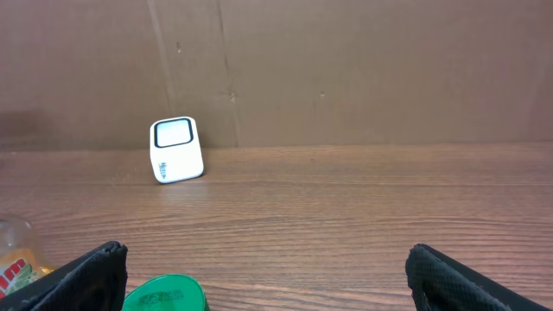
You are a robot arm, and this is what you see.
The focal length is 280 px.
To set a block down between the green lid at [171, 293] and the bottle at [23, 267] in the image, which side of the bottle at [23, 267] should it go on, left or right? Right
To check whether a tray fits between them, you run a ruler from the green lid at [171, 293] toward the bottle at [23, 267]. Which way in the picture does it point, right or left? Left
